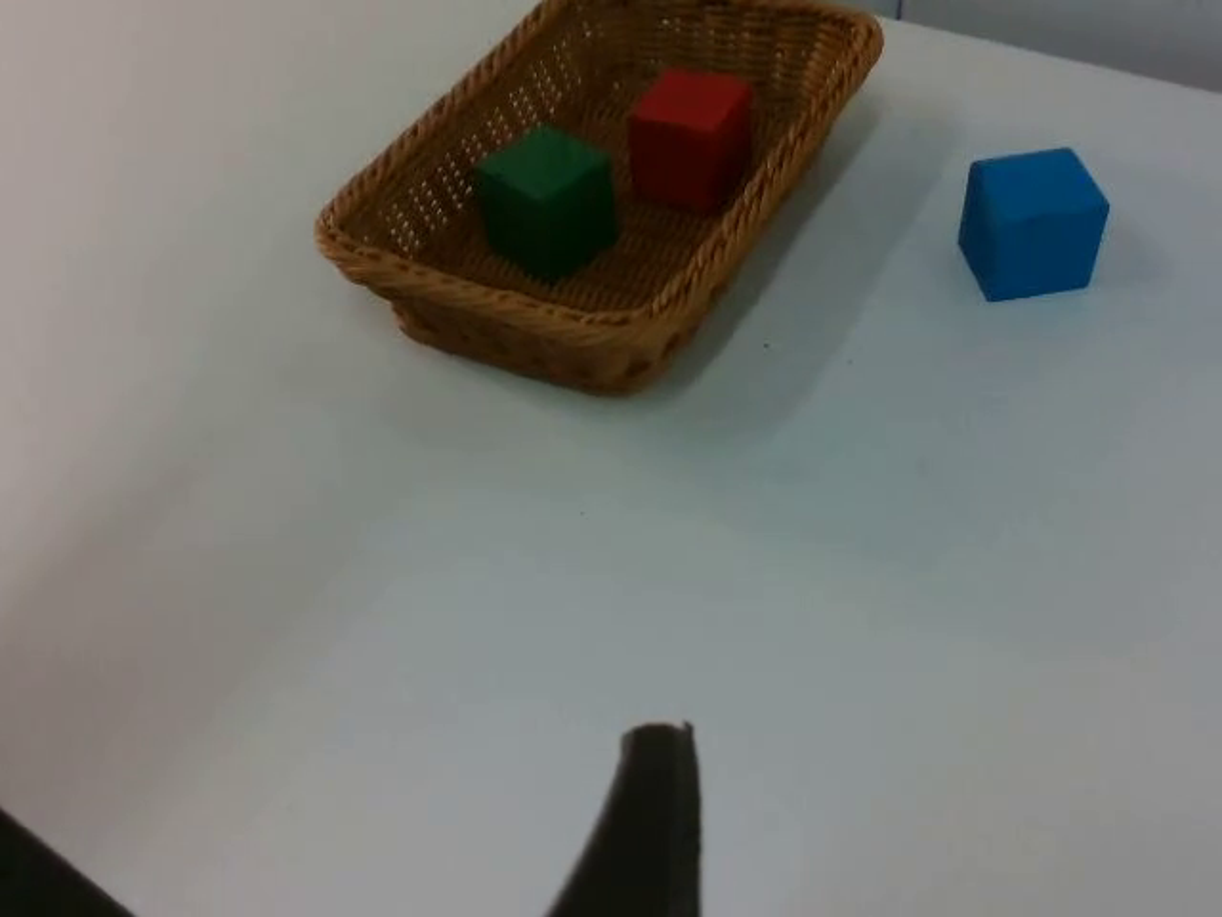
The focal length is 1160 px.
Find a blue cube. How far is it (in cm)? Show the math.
Location: (1032, 224)
Edges: (958, 235), (1107, 213)
Span in the image = √((1107 − 958)² + (235 − 213)²) = 151 px
Actual span ≈ 7.2 cm
Distance from the camera = focal length × actual span ÷ span in the image = 1160 × 7.2 ÷ 151 = 55.3 cm
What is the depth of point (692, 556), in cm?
48.4
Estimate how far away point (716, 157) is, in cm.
59.2
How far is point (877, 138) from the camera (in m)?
0.666
